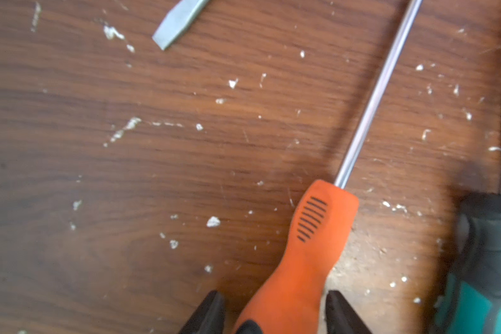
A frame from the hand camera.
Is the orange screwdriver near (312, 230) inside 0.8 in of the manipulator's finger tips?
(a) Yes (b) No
b
